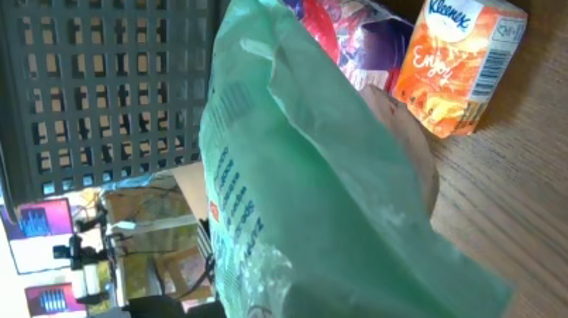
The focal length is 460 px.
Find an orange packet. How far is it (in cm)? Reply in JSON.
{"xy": [471, 24], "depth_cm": 23.1}
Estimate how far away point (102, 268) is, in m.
2.183
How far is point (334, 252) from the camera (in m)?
0.070
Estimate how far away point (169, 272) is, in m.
2.104
